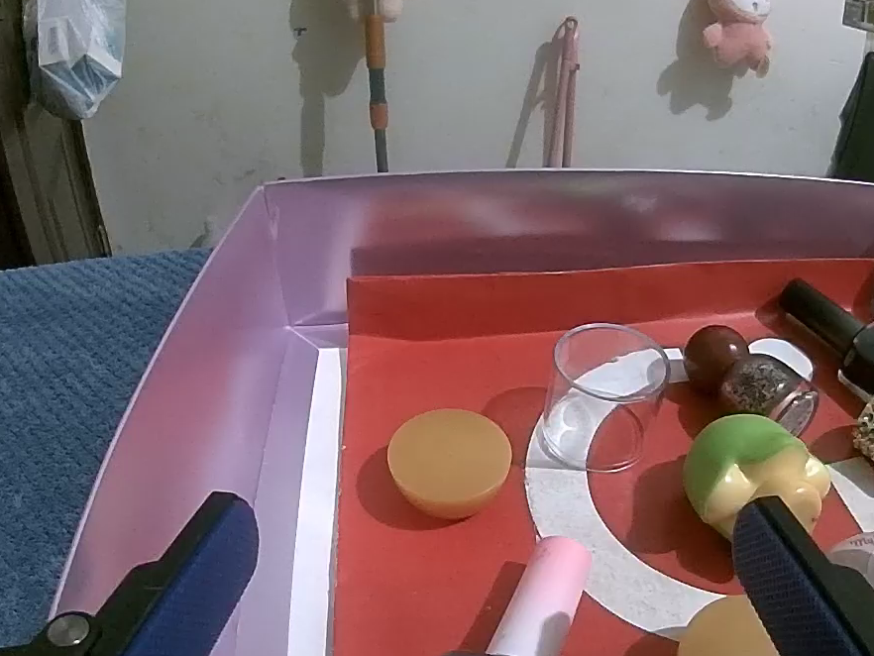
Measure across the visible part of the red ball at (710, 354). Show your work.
True size ≈ 2.7 cm
Edges: (688, 384), (731, 328)
Apparent size = √((731 − 688)² + (384 − 328)²) = 71 px
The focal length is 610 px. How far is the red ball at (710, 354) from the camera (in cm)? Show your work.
Depth = focal length × true size ÷ apparent size = 610 × 2.7 ÷ 71 = 23.2 cm
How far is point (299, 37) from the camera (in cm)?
108.3
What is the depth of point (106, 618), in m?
0.066
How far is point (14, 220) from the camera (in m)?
0.495
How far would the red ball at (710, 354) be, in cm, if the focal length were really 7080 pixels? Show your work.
Depth = focal length × true size ÷ apparent size = 7080 × 2.7 ÷ 71 = 269.2 cm
